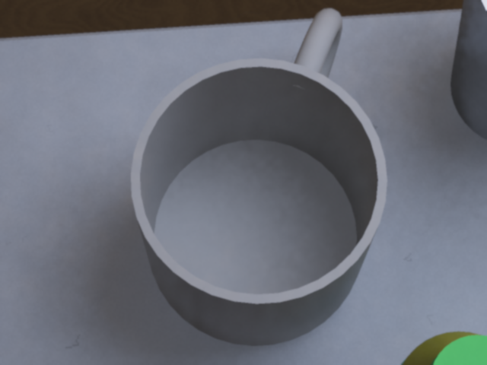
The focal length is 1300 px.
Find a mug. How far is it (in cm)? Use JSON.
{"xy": [259, 193], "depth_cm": 50.4}
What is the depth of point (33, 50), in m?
0.525
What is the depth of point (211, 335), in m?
0.490
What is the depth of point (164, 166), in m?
0.477
